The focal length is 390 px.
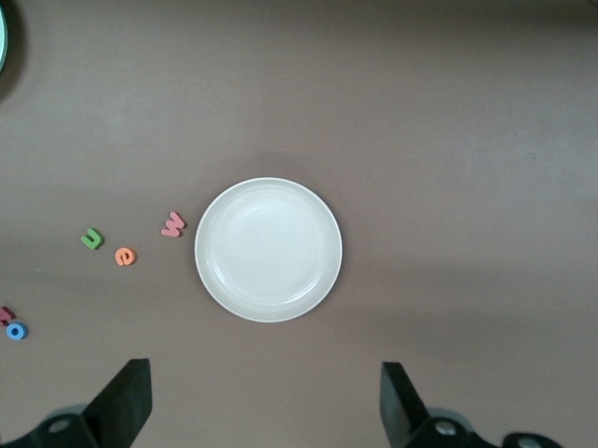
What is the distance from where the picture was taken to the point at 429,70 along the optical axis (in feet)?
1.734

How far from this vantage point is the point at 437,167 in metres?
0.543

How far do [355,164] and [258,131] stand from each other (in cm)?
14.1

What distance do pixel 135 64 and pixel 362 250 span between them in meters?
0.405

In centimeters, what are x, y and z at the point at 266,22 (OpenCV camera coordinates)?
(-4.3, -26.9, 52.2)

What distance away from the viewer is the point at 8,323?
0.571m

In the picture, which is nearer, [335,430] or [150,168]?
[150,168]

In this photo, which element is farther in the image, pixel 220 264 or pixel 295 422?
pixel 295 422

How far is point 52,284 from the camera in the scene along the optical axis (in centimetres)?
56.5

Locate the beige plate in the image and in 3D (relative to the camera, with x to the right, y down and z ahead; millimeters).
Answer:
[269,249], at (-41, 35, 547)

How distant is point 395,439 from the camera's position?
125 millimetres

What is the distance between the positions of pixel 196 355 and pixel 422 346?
0.333 m

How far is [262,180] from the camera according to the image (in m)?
0.529

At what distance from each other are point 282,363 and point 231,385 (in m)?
0.086

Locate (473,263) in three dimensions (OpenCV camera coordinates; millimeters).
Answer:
(248, 56, 558)

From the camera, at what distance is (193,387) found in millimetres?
582

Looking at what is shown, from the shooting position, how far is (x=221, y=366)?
57.8 centimetres
